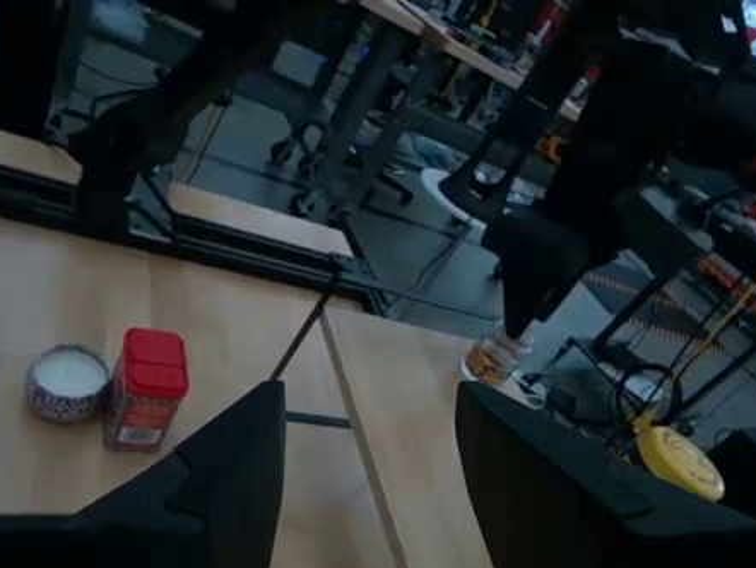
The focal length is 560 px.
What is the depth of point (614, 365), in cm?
270.0
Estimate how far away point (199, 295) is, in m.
0.65
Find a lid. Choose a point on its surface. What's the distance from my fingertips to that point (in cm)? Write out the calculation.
Where the fingertips would meet: at (374, 405), depth ≈ 10.9 cm
Lid: at (156, 377), depth ≈ 41.3 cm
Forward = object depth − fingertip depth = 41.3 − 10.9 = 30.4 cm
Right of the fingertips ≈ -13.3 cm
Down from the fingertips ≈ 3.1 cm
Distance = √(forward² + right² + down²) = √(30.4² + (-13.3)² + 3.1²) = 33.3 cm
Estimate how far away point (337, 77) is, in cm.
300.8
